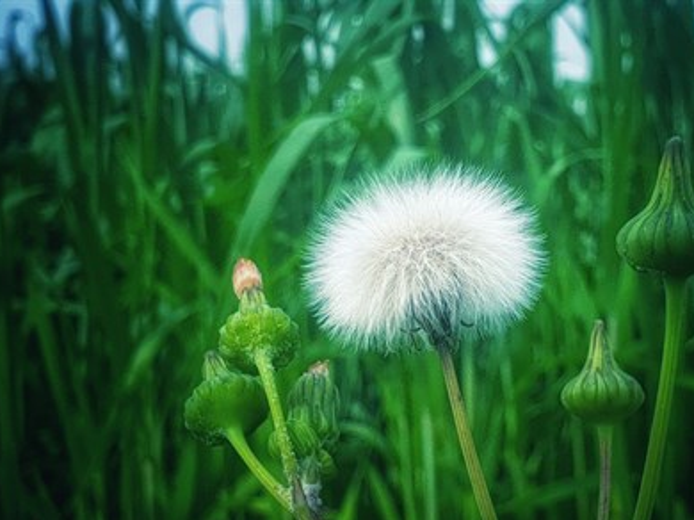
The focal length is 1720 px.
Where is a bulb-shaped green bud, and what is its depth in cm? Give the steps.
Position in the image: (673, 225)
Endpoints: (671, 275), (677, 138)
Size in pixels = √((677 - 671)² + (275 - 138)²) = 137 px
Physical size ≈ 1.6 cm
Depth = focal length · physical size / size in pixels = 1720 · 1.6 / 137 = 20.1 cm
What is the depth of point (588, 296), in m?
0.28
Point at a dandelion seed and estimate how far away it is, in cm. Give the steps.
Position in the image: (424, 259)
Endpoints: (306, 282), (538, 237)
Size in pixels = √((538 - 306)² + (282 - 237)²) = 236 px
Physical size ≈ 3.0 cm
Depth = focal length · physical size / size in pixels = 1720 · 3.0 / 236 = 21.9 cm
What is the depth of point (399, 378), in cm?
28.1
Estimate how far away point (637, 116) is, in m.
0.29
